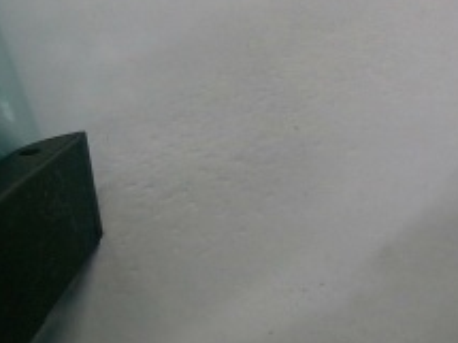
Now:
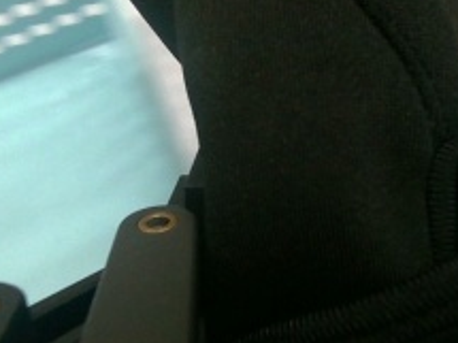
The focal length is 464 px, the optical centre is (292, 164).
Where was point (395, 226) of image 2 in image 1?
moved
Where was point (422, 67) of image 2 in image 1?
moved
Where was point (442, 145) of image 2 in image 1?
moved
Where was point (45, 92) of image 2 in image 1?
out of view
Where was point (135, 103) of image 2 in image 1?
out of view
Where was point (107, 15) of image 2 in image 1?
out of view
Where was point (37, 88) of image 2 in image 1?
out of view
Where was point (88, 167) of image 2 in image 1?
out of view
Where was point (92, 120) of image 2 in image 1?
out of view
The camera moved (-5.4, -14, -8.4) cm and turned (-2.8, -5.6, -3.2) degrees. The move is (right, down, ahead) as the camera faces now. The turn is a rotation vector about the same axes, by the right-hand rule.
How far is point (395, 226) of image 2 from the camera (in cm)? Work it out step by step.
Match in image 1: it moved, so can't triangulate
Depth ~ 7.2 cm
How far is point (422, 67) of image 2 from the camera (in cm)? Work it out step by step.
Match in image 1: it moved, so can't triangulate
Depth ~ 7.7 cm
